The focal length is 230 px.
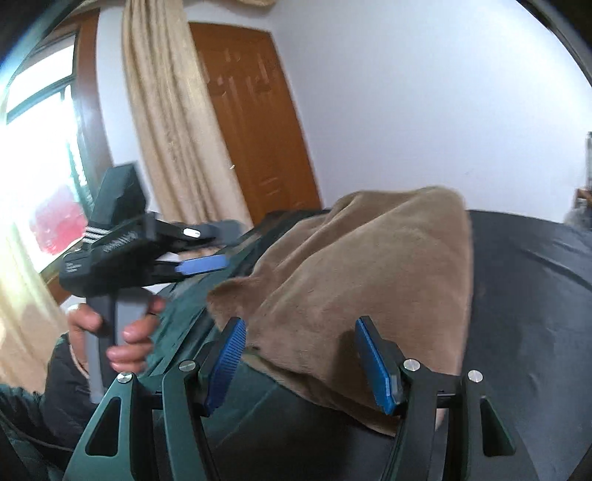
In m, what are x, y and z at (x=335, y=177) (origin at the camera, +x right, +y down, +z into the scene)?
(0.298, -0.691, 1.810)

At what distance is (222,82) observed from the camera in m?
1.073

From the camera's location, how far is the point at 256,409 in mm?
213

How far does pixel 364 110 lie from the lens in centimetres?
135.8

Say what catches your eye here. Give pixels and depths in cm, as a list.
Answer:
- brown wooden door (252, 122): 134.5 cm
- beige curtain (167, 130): 69.9 cm

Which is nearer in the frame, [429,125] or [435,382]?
[435,382]

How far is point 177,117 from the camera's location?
0.703 meters

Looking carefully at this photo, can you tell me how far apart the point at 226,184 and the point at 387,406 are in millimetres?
1057

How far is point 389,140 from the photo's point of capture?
4.538 ft

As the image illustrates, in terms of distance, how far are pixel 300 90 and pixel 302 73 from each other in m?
0.165

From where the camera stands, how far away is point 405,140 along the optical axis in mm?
1309

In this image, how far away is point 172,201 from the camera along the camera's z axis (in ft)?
2.777

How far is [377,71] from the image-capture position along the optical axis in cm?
111.9

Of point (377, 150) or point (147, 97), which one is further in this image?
point (377, 150)

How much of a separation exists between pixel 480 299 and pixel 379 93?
5.192ft

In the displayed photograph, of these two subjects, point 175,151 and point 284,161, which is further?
point 284,161

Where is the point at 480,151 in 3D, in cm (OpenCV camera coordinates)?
(116.6, -70.6, 100.7)

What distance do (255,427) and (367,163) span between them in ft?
5.757
